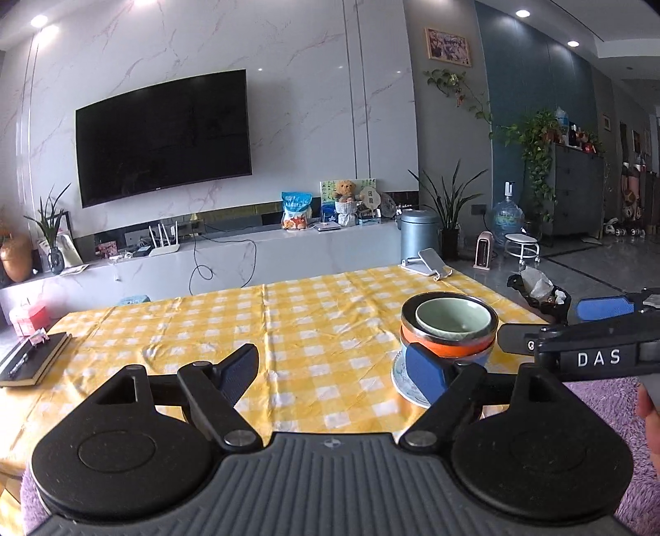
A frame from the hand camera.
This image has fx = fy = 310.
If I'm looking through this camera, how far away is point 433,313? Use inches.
about 14 inches

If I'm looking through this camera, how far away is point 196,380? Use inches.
about 3 inches

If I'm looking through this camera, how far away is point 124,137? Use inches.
about 56 inches

